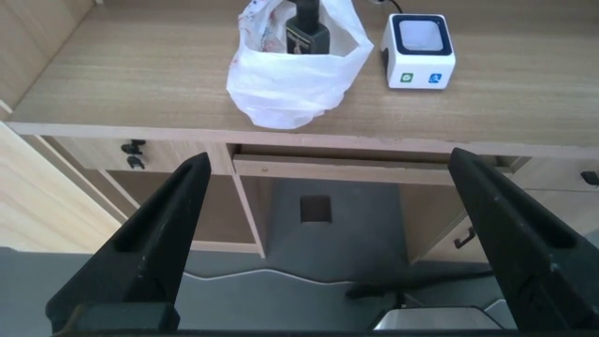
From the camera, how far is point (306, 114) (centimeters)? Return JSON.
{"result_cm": 42.8}

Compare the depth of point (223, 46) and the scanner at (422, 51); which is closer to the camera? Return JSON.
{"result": "scanner at (422, 51)"}

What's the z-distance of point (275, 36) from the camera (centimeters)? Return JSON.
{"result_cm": 56.1}

